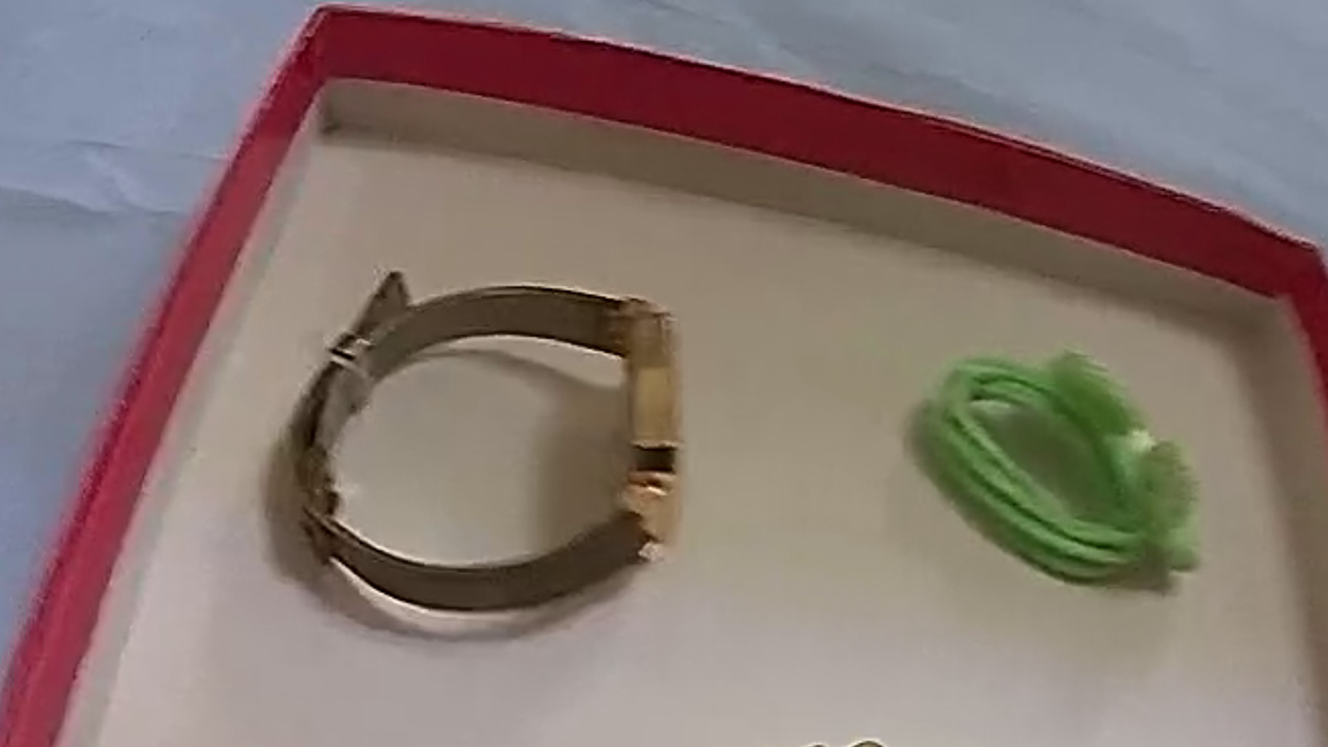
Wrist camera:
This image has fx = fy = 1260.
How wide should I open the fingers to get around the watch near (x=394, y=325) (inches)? Around 2.3 inches, I'd say.
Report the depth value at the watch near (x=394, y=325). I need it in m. 0.197 meters, roughly.
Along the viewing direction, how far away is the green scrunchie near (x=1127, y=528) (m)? It's about 0.211 meters away.
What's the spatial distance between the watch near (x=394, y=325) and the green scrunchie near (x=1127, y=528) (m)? Just about 0.129 meters.
